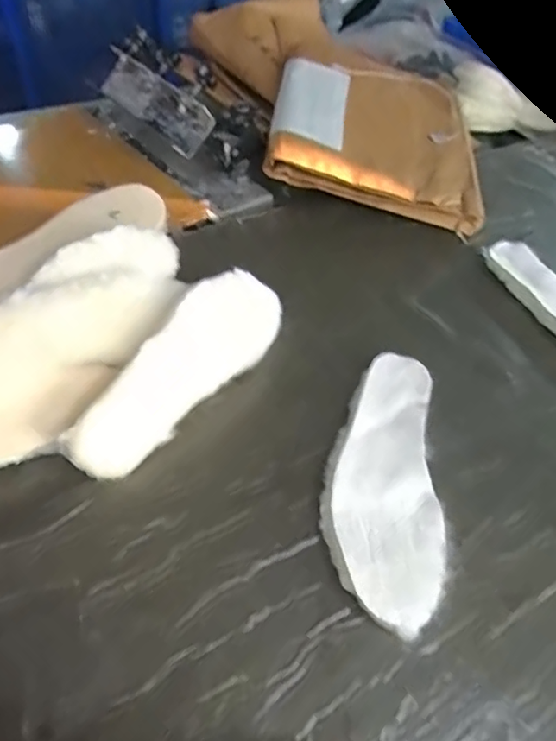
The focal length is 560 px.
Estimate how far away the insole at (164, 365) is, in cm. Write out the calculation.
Edge pixels: (261, 282), (95, 477)
True size ≈ 22.9 cm
Size in pixels = √((261 − 95)² + (477 − 282)²) = 256 px
Depth = focal length × true size / size in pixels = 560 × 22.9 / 256 = 50.1 cm
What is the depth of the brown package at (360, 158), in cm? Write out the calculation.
Edge pixels: (272, 114), (478, 177)
True size ≈ 30.8 cm
Size in pixels = √((478 − 272)² + (177 − 114)²) = 215 px
Depth = focal length × true size / size in pixels = 560 × 30.8 / 215 = 80.2 cm
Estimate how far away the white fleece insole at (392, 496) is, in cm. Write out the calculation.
Edge pixels: (381, 353), (408, 641)
True size ≈ 24.8 cm
Size in pixels = √((408 − 381)² + (641 − 353)²) = 289 px
Depth = focal length × true size / size in pixels = 560 × 24.8 / 289 = 48.1 cm
